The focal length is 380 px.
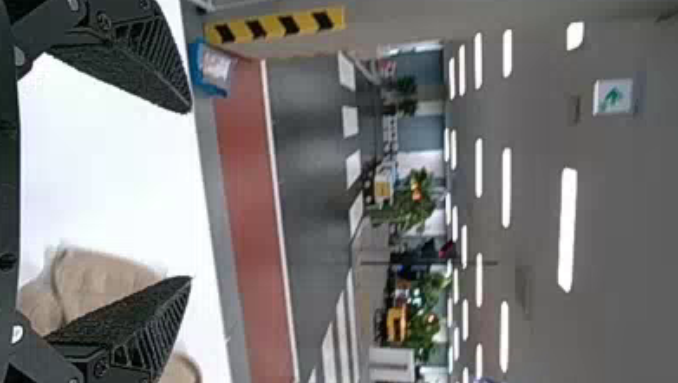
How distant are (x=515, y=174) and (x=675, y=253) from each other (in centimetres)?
348.8

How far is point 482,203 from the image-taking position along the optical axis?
8187 millimetres

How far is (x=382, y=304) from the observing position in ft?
37.133

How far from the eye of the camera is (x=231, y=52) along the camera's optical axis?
247.8 cm

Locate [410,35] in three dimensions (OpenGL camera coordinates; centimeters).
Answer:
(45.3, 99.7, -240.2)

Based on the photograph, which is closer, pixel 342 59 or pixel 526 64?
pixel 526 64

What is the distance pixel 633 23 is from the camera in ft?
8.694

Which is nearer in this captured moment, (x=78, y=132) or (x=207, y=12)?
(x=78, y=132)

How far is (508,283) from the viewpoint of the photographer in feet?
20.455

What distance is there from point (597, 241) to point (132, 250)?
149.17 inches

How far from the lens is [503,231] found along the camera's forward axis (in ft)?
21.276

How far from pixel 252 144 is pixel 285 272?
123.6 cm

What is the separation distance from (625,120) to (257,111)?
275.5 cm

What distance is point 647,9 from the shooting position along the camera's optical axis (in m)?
2.152

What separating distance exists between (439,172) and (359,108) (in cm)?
742.6

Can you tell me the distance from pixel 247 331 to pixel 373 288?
296.00 inches

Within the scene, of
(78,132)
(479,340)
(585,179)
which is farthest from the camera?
(479,340)

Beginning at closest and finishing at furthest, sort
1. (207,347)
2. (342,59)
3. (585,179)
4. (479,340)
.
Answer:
(207,347)
(585,179)
(342,59)
(479,340)

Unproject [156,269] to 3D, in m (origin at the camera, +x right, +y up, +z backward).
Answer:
(-0.221, -0.095, -0.451)

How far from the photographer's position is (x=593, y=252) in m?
3.332

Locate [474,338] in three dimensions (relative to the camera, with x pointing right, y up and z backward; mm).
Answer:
(3315, -3620, -9174)

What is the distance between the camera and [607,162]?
3.050 metres

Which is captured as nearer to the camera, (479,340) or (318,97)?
(318,97)
